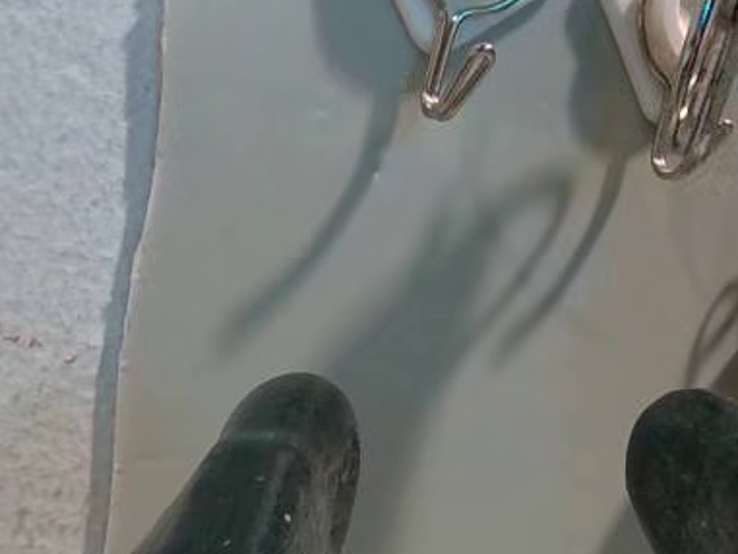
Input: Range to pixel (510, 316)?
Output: The camera is 18.2 cm from pixel (510, 316).
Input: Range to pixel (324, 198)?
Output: The camera is 15.9 cm from pixel (324, 198).
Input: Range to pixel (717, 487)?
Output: The camera is 7.6 cm from pixel (717, 487).
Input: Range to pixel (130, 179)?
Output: The camera is 14.8 cm from pixel (130, 179).
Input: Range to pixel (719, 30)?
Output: The camera is 14.4 cm from pixel (719, 30).
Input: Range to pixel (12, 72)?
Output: The camera is 13.8 cm from pixel (12, 72).
